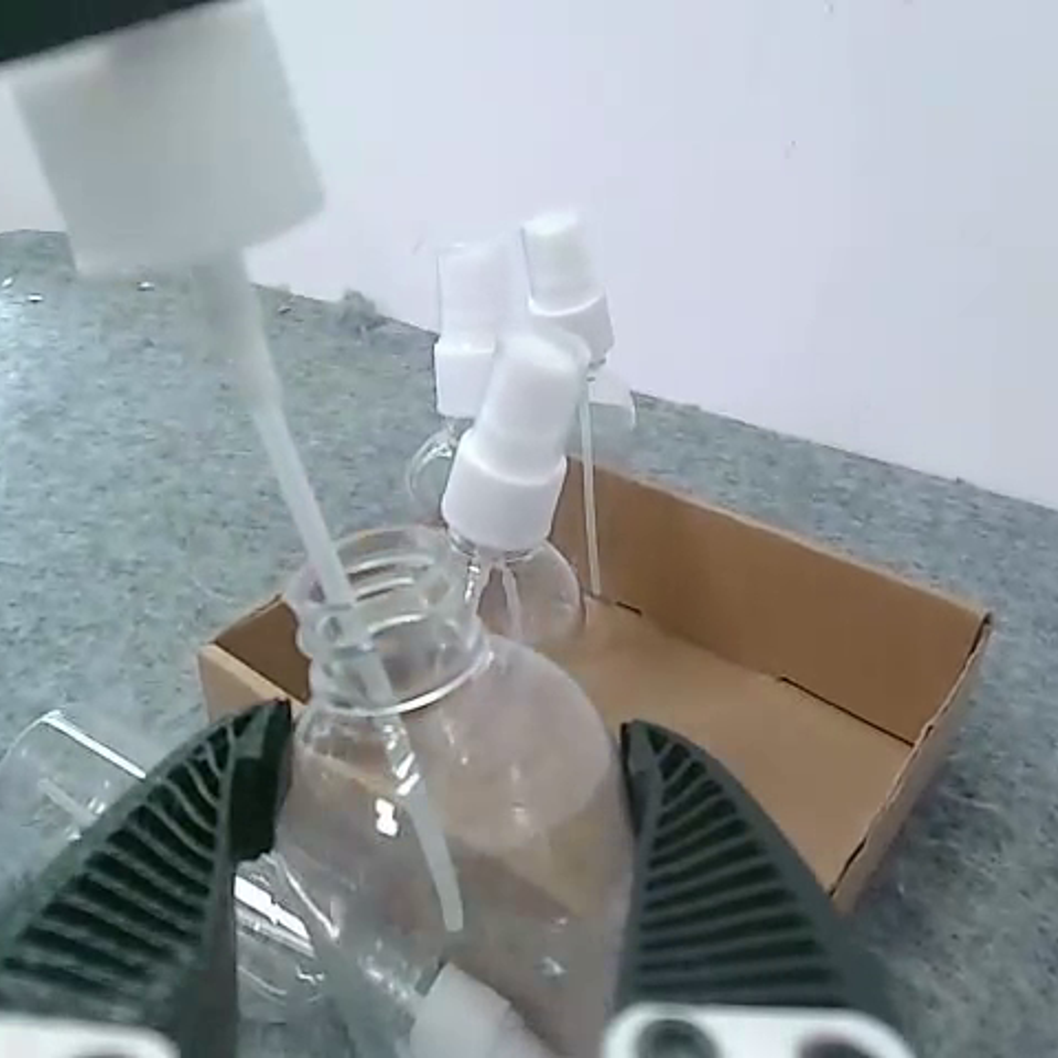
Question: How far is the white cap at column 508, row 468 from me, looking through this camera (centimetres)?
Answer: Looks like 19.5 centimetres.

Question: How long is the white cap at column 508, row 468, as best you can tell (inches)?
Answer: 1.8 inches or so.

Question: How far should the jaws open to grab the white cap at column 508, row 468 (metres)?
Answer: The white cap at column 508, row 468: about 0.018 metres.

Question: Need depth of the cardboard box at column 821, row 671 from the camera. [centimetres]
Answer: Looks like 30.4 centimetres.

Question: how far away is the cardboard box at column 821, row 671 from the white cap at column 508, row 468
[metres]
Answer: Looks like 0.159 metres.

